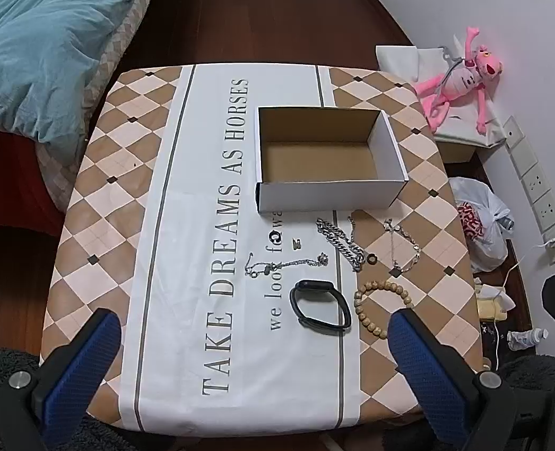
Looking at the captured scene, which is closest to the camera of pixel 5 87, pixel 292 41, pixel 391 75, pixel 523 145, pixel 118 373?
pixel 118 373

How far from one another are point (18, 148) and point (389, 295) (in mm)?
646

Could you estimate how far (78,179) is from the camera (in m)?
0.422

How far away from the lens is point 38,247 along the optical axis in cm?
79.5

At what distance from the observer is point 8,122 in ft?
1.219

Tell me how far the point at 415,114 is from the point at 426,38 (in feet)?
3.159

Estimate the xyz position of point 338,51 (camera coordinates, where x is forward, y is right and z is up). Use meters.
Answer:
(1.317, 0.290, 0.787)

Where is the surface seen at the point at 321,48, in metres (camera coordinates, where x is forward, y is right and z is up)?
(1.314, 0.214, 0.799)

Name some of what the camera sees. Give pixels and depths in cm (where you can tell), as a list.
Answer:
- patterned tablecloth (191, 280): 37.3 cm
- black band (320, 308)
- thick silver chain (343, 244)
- dark ring (372, 260)
- empty cardboard box (327, 159): 46.2 cm
- wooden bead bracelet (377, 306)

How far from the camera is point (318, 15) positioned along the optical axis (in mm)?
1466

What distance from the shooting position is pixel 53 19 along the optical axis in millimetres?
396

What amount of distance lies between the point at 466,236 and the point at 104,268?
842 millimetres

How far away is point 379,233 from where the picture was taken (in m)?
0.418

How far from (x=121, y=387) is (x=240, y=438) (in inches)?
19.06

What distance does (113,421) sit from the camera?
293 mm

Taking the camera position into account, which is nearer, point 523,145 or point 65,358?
point 65,358

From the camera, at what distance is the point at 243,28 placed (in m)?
1.354

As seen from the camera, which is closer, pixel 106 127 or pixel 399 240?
pixel 399 240
